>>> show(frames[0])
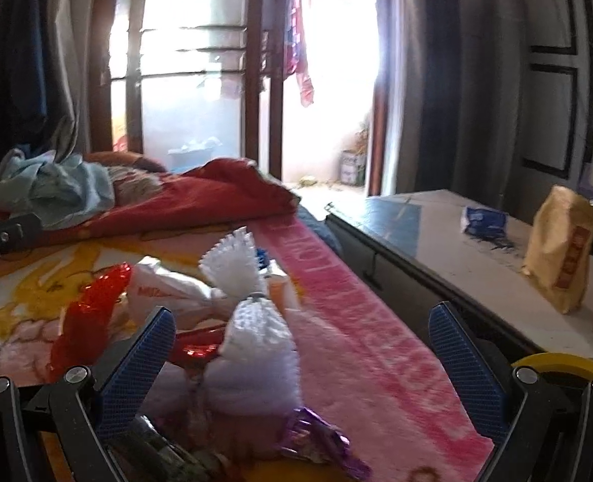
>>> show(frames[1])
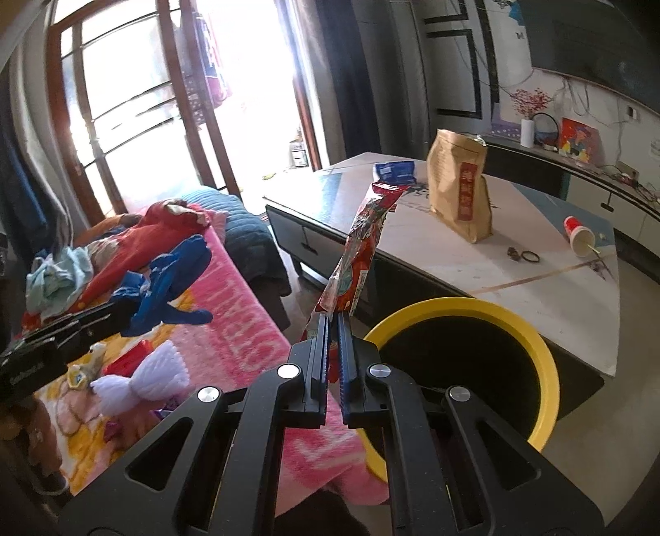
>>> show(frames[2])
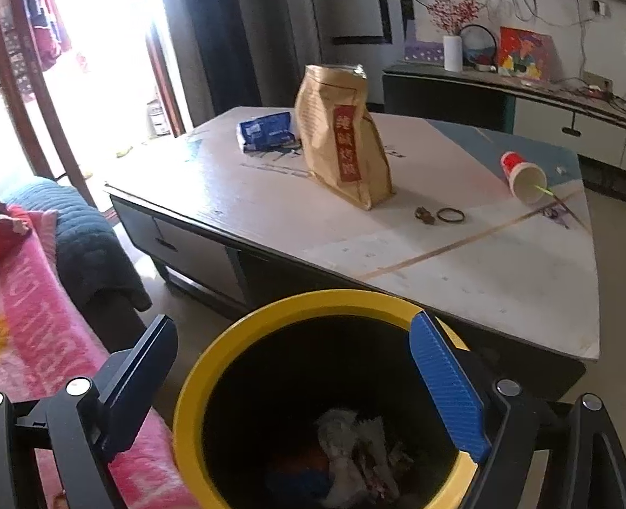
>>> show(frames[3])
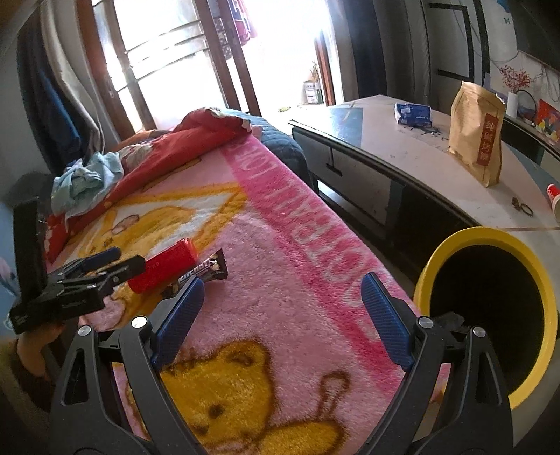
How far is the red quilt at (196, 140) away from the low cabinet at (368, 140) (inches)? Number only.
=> 21.1
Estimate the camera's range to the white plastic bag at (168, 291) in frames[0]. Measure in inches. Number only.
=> 10.4
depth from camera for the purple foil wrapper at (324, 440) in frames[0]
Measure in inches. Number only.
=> 6.9
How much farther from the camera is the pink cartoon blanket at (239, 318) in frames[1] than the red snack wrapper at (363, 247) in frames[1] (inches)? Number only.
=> 7.5
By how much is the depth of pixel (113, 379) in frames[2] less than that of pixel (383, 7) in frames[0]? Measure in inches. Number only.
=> 58.8
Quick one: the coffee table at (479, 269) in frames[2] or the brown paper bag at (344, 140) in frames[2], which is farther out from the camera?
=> brown paper bag
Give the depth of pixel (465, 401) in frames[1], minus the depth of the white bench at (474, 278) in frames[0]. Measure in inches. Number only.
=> -23.7
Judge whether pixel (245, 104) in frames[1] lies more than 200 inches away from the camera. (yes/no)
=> No
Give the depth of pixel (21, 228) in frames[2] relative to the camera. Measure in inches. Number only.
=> 17.0
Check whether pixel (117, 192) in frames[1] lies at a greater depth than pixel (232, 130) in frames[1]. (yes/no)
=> No
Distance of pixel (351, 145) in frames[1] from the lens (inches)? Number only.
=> 69.3
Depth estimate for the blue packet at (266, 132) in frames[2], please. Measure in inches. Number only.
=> 34.9
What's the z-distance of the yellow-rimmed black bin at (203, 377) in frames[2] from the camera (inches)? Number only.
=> 11.6
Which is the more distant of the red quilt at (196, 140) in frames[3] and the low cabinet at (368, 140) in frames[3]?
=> low cabinet
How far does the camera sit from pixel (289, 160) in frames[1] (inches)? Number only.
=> 114.3
